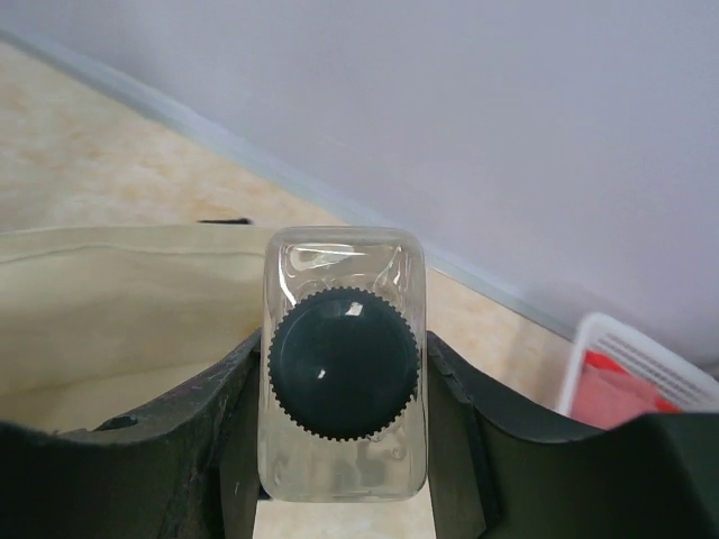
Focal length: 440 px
Range to point (x=483, y=219)?
Answer:
Approximately 57.7 cm.
how far away is point (x=455, y=513) from the camera in this shot
Answer:
Approximately 9.8 cm.
Point (x=183, y=155) closer than point (x=339, y=100)? True or false?
Answer:
False.
Estimate depth: point (x=275, y=503).
Answer:
Approximately 46.2 cm.
